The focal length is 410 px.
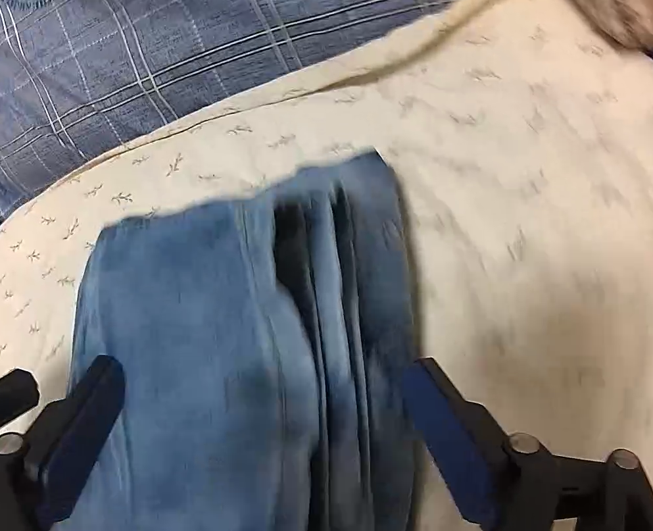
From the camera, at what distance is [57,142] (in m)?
0.447

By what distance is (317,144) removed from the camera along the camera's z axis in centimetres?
32.8

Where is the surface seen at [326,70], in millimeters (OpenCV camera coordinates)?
(5, -194, 373)

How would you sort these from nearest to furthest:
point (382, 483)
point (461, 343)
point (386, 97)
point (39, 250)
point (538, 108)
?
point (382, 483) → point (461, 343) → point (538, 108) → point (386, 97) → point (39, 250)

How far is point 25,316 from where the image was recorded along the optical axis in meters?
0.344

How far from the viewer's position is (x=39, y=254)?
1.268 feet

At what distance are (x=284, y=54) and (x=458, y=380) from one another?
357mm

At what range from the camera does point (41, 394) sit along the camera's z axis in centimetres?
28.2

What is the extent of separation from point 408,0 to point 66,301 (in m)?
0.451

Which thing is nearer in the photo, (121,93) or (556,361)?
(556,361)

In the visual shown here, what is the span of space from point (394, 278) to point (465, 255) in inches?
1.88

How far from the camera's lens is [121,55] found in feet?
1.262

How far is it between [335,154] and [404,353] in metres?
0.174

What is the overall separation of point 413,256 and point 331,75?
0.221 m

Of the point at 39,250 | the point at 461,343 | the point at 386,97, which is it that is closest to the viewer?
the point at 461,343

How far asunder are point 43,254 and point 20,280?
1.88 inches

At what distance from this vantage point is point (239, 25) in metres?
0.368

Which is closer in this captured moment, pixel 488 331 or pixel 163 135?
pixel 488 331

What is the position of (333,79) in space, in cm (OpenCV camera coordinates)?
(1.1, -18.0, 36.4)

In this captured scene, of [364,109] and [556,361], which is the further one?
[364,109]

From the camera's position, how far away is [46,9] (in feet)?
1.106

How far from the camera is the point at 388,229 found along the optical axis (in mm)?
243

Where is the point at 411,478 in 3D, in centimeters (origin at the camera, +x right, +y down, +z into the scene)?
(4.6, 10.4, 17.8)
